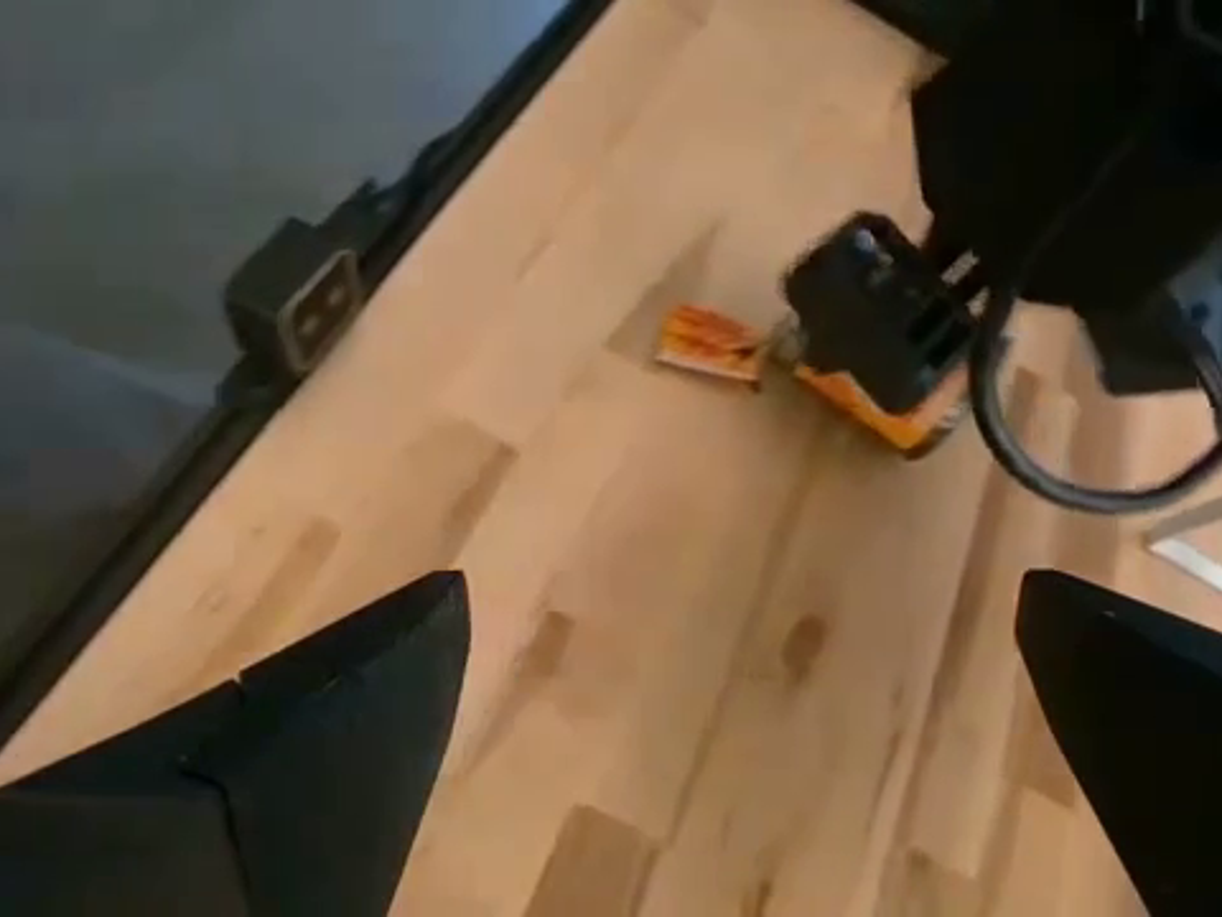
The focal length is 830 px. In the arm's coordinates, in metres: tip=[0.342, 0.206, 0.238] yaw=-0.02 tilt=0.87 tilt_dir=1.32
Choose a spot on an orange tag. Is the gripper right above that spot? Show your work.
Orange tag: at (709, 345)
Spot straight below the gripper: (541, 783)
Gap right in the picture ≈ 0.066 m
Gap up in the picture ≈ 0.211 m
Picture right, in the arm's axes = (cos(yaw), sin(yaw)) = (cos(-0.02), sin(-0.02)) = (1.000, -0.020)
Picture up, in the arm's axes = (-sin(yaw), cos(yaw)) = (0.020, 1.000)
Move = gap right × picture right + gap up × picture up = 0.066 × (1.000, -0.020) + 0.211 × (0.020, 1.000) = (0.070, 0.210) m
Target = tip + move = (0.342, 0.206) + (0.070, 0.210) = (0.412, 0.416) m
Length of the move = √(0.070² + 0.210²) = 0.221 m
Lined up (within 0.02 m)? 0.221 ≥ 0.02, so no
